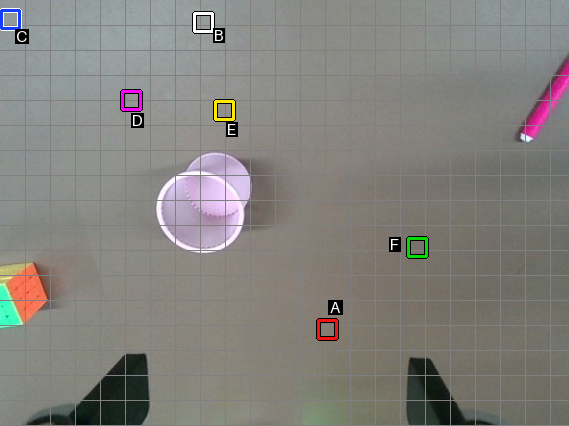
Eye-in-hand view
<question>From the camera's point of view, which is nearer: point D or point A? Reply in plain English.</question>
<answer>That's point D.</answer>
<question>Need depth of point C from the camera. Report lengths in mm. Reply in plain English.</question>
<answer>Close to 495 millimeters.</answer>
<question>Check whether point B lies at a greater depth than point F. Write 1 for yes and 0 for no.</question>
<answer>0</answer>
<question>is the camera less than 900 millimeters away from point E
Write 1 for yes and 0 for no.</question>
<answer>1</answer>
